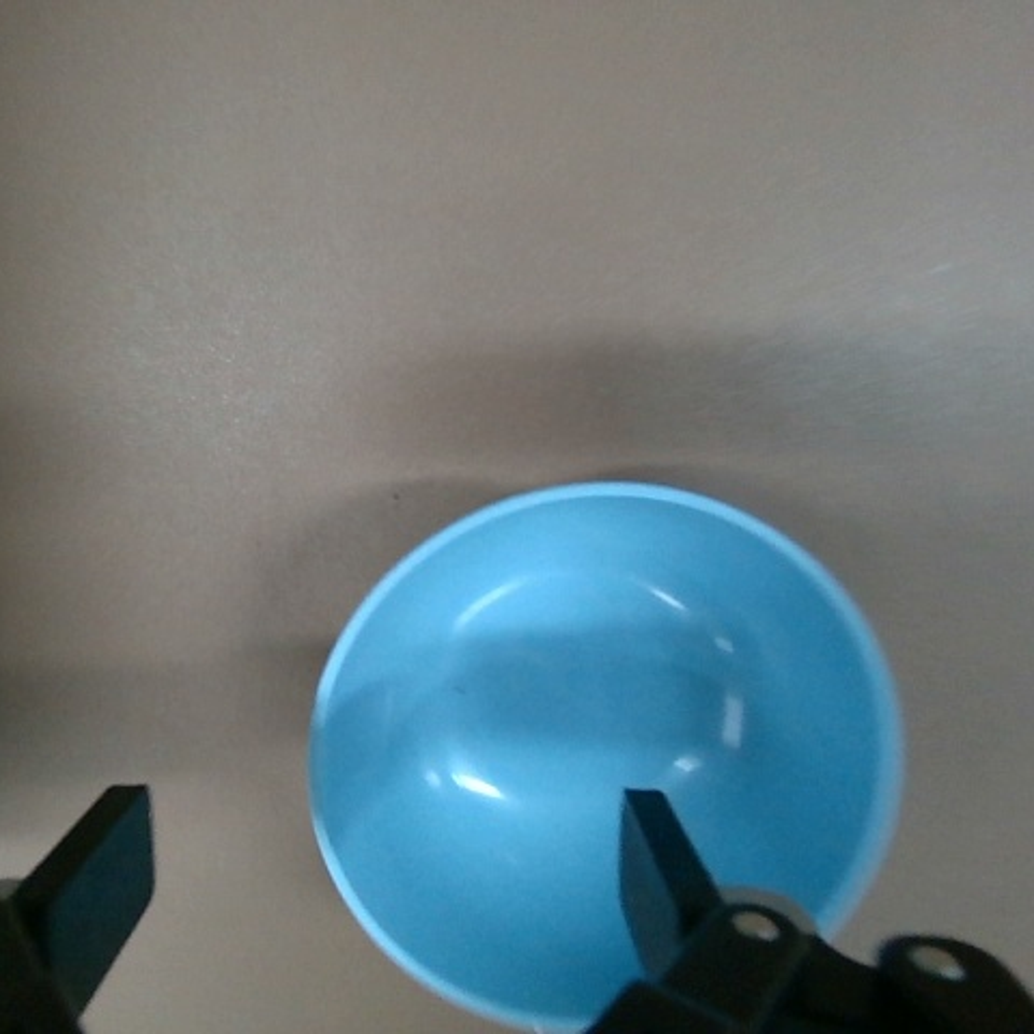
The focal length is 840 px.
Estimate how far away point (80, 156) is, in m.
0.213
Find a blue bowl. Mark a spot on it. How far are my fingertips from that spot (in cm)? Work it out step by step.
Where the fingertips would meet: pixel (385, 841), depth ≈ 16.4 cm
Blue bowl: pixel (587, 640), depth ≈ 22.6 cm
Ahead = object depth - fingertip depth = 22.6 - 16.4 = 6.2 cm
Right of the fingertips ≈ 5.1 cm
Down from the fingertips ≈ -3.1 cm
Total distance = √(ahead² + right² + down²) = √(6.2² + 5.1² + (-3.1)²) = 8.6 cm
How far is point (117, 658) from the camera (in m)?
0.236
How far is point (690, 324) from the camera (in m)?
0.221
